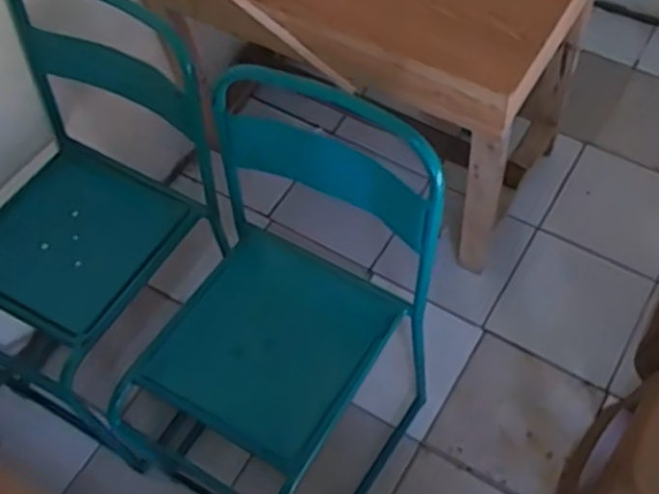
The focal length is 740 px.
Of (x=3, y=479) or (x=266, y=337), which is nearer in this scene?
(x=3, y=479)

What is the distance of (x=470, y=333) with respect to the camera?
1.641m

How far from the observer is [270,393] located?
120.1 centimetres

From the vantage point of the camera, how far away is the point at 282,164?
1.227 m

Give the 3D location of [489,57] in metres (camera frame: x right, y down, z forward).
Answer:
(0.263, -0.313, 1.197)

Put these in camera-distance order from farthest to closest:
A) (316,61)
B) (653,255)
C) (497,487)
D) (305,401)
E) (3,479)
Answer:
(653,255), (497,487), (316,61), (305,401), (3,479)

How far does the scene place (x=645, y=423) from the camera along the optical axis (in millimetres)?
1116

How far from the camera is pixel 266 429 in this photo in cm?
117.3

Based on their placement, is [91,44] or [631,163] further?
[631,163]

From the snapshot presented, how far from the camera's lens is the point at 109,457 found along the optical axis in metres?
1.636

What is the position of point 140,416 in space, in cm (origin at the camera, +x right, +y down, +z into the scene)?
(-40.3, 36.5, 162.4)

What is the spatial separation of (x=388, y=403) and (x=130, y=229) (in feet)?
2.105

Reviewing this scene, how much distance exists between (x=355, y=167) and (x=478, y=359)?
0.668 metres

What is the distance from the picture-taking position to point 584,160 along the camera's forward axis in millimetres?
1859

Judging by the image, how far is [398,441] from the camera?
5.137 ft

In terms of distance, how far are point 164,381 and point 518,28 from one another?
82.1cm

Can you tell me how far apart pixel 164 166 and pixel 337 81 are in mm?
754

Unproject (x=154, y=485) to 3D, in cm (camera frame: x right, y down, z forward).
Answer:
(-37.8, 52.0, 164.0)

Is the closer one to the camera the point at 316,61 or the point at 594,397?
the point at 316,61

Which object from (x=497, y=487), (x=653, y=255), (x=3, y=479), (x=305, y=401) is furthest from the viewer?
(x=653, y=255)

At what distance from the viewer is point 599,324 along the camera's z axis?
1650 millimetres

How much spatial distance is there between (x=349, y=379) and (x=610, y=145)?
3.700 ft

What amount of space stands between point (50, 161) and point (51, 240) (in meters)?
0.220
